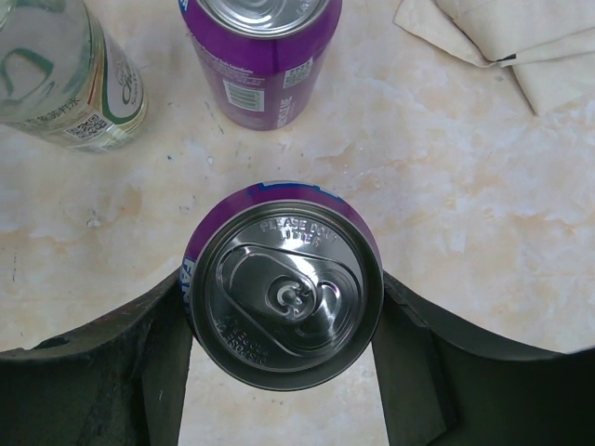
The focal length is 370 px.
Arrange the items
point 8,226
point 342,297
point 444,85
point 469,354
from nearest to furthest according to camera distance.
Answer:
point 469,354, point 342,297, point 8,226, point 444,85

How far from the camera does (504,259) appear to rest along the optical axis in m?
0.257

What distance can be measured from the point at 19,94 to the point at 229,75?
0.251 feet

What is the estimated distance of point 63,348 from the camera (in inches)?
2.78

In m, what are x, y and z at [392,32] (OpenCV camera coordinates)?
(0.066, -0.134, 0.250)

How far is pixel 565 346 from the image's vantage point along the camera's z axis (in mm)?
261

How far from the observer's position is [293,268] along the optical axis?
0.097 m

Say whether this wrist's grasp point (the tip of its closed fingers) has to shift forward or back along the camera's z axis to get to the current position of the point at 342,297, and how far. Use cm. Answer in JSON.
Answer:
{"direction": "back", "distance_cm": 4.9}

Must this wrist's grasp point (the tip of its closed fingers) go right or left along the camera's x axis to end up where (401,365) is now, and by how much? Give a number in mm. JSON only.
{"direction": "right", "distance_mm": 35}

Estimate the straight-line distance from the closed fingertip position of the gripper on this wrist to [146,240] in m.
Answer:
0.127

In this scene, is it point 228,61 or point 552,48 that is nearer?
point 228,61

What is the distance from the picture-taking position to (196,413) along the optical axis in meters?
0.236

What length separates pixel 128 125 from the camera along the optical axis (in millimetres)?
202

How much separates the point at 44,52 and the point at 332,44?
0.177m

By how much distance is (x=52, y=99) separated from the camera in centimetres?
14.0

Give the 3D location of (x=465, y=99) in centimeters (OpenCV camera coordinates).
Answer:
(11.8, -8.9, 25.4)

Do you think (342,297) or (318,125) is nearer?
(342,297)

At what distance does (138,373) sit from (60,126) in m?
0.127

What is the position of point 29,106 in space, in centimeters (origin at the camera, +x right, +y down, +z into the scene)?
(-10.2, -4.5, 13.7)

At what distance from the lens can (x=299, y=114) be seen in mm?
244

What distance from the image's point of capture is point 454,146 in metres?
0.254

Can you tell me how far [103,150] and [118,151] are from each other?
0.080ft

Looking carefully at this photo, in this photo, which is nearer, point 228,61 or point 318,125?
point 228,61

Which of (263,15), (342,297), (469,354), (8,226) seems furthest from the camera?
(8,226)

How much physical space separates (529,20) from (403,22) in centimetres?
7.6

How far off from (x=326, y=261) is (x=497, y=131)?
0.727 ft

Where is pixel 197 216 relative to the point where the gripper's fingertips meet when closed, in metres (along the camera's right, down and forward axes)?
(-0.061, -0.026, 0.089)
